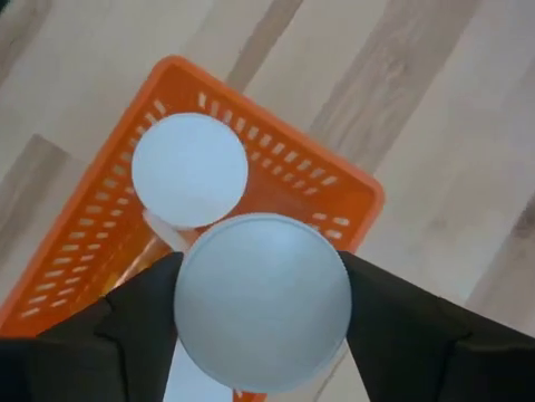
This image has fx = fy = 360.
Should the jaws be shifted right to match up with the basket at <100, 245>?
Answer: no
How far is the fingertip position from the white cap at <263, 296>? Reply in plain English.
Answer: Straight-line range from the fingertips to the white cap at <263, 296>: 18 mm.
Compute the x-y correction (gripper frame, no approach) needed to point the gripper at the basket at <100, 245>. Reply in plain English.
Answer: To line the gripper up with the basket at <100, 245> in its own frame, it should move 75 mm left and 32 mm down.
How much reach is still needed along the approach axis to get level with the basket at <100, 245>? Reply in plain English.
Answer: For the fingertips to be even with the basket at <100, 245>, the arm must advance 75 mm.
